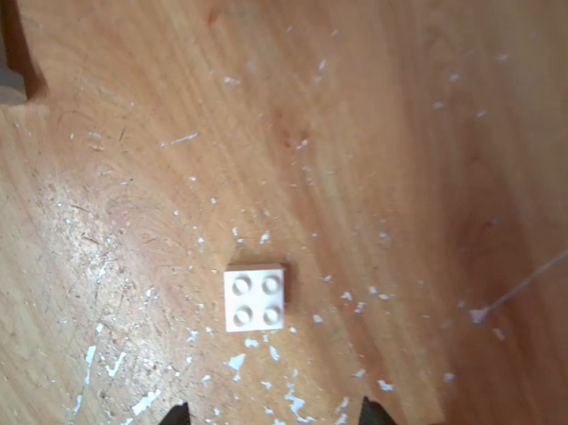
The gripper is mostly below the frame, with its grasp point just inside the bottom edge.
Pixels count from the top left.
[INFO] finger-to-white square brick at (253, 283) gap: 3 inches
